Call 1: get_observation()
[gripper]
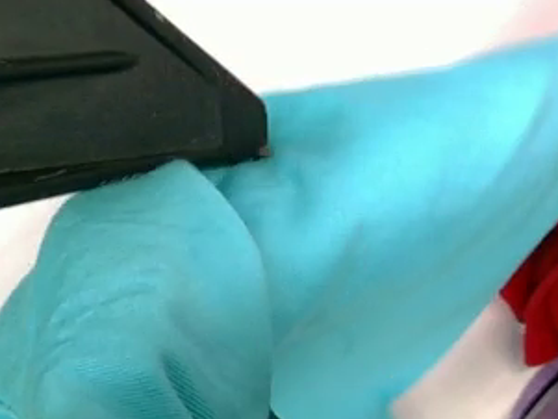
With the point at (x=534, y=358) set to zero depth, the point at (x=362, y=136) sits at -22.4 cm.
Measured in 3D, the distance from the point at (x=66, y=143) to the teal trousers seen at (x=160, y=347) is 5.9 cm.
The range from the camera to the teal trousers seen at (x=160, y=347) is 9.7 cm.
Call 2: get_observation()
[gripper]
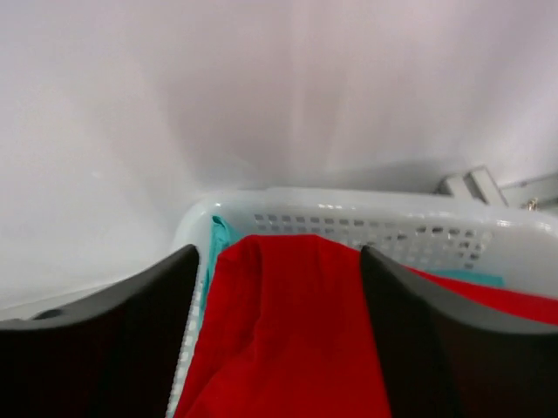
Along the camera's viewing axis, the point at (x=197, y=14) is 12.5 cm out.
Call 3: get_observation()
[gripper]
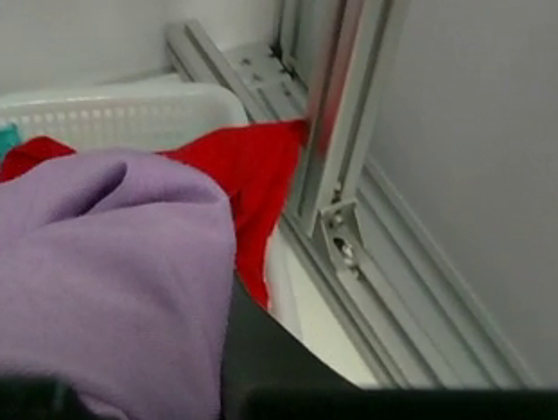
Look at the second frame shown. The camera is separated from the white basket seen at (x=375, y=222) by 23.4 cm.
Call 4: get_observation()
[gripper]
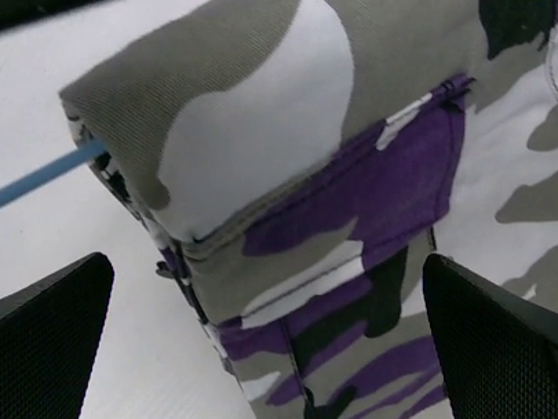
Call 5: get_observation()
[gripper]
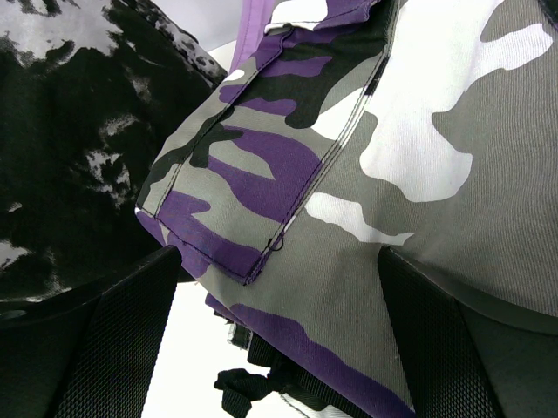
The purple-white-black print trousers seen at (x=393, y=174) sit 15.1 cm from the camera.
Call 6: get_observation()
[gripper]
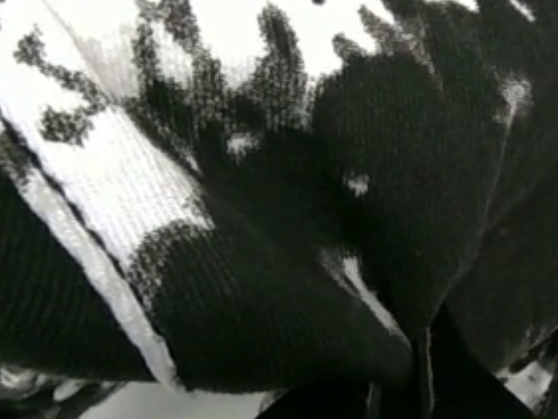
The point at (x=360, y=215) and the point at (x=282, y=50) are 2.4 cm apart.
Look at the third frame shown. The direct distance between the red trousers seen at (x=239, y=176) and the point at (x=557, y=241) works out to 23.8 cm.
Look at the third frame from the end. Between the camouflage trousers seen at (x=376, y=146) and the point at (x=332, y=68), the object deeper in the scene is the camouflage trousers seen at (x=376, y=146).
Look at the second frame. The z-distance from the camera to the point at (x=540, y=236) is 21.6 cm.
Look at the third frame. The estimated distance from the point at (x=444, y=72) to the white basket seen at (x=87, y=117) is 30.3 cm.
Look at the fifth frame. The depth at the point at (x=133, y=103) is 23.8 cm.
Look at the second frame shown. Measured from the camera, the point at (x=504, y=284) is 25.1 cm away.
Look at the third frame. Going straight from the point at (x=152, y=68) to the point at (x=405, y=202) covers 32.7 cm.
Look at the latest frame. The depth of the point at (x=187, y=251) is 9.0 cm.
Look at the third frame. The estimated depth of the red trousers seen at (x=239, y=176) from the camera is 49.8 cm.
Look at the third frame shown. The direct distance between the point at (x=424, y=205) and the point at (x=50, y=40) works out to 41.2 cm.
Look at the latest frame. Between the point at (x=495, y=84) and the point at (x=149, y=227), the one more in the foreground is the point at (x=149, y=227).
